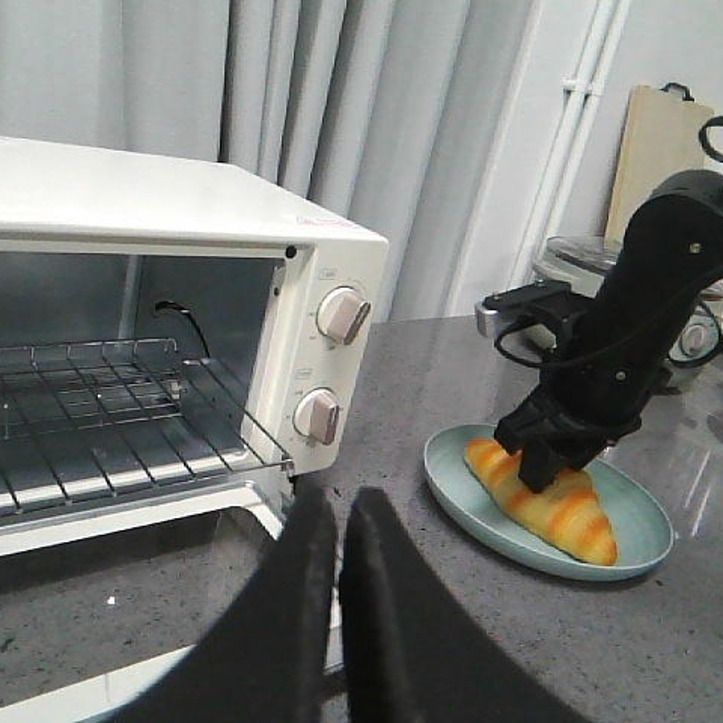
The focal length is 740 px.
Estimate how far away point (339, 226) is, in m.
0.483
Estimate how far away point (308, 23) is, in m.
0.771
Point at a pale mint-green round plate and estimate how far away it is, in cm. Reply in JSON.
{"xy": [639, 520], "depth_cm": 61.5}
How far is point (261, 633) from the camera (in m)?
0.073
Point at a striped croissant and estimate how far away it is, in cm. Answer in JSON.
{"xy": [565, 515], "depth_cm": 55.3}
